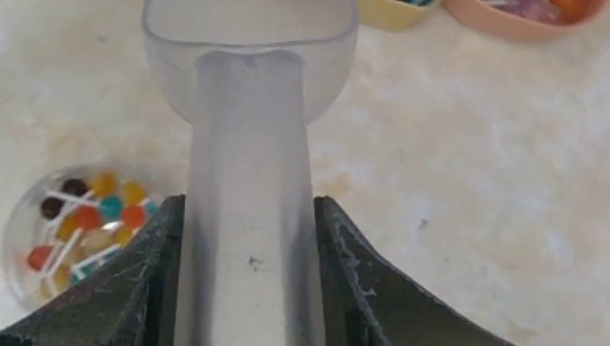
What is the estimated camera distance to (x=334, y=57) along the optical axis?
0.548ft

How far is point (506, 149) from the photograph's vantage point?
430 millimetres

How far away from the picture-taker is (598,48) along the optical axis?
445mm

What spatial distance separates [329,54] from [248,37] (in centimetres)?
2.1

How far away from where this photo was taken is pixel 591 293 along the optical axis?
0.43 metres

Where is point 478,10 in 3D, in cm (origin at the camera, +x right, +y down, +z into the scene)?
(10.1, -9.6, 39.9)

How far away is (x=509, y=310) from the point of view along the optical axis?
1.391 ft

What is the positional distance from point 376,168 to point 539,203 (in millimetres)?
105

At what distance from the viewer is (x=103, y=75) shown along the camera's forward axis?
1.293 feet

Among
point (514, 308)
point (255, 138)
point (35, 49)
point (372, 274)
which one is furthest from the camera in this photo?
point (514, 308)

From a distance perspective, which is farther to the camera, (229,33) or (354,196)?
(354,196)

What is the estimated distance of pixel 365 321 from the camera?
0.08 metres

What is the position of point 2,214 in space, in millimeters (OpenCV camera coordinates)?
(-171, 23, 381)

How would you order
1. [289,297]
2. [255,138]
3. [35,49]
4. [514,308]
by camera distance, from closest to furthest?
[289,297] → [255,138] → [35,49] → [514,308]

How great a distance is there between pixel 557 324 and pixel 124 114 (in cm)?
28.8

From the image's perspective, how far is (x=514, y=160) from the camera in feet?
1.41

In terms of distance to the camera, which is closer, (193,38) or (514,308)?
(193,38)

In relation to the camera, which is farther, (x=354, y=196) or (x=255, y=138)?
(x=354, y=196)

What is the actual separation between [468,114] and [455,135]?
0.02 metres

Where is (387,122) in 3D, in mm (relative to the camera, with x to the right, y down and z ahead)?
(50, -32, 419)

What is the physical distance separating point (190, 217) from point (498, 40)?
13.93 inches

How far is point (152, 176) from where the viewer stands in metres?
0.40

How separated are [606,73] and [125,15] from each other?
306mm
